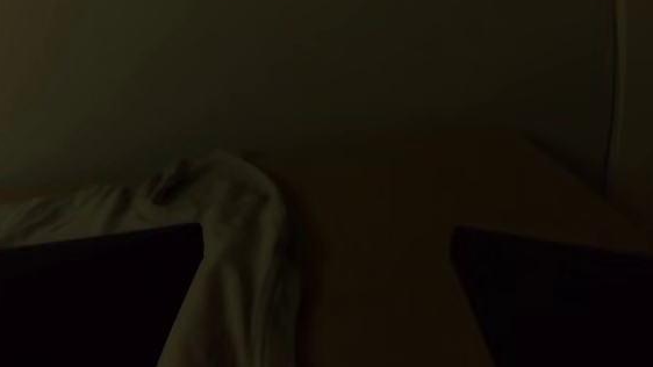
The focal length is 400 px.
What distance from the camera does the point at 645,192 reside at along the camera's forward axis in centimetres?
65.7

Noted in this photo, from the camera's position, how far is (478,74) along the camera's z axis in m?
0.558

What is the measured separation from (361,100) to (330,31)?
0.110 meters

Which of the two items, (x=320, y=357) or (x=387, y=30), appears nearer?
(x=320, y=357)

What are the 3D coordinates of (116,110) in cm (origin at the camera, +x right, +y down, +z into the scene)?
(-33.2, -10.7, 56.3)

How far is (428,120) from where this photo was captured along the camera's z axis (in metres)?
0.586

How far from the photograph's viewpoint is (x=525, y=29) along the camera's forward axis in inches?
20.82

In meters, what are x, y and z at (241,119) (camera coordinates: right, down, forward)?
(-0.126, -0.094, 0.576)

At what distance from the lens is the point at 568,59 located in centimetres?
55.1

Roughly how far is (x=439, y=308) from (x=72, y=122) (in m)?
0.616

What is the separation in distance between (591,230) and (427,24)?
0.368 metres

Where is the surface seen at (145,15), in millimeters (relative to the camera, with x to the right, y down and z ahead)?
(-266, -238, 502)

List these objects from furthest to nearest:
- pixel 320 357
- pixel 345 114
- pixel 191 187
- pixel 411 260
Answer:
pixel 345 114 > pixel 191 187 > pixel 411 260 > pixel 320 357

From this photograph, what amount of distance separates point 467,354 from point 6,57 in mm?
776

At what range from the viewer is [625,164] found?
0.626 metres

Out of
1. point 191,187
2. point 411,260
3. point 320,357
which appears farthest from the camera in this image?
point 191,187

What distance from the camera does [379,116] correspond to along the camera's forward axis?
58.1 centimetres

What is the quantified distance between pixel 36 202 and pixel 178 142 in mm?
264

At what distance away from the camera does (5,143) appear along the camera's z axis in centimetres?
57.9

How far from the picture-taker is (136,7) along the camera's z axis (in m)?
0.496

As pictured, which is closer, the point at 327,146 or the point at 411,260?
the point at 411,260

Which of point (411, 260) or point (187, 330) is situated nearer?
point (187, 330)

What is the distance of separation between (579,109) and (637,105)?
145mm
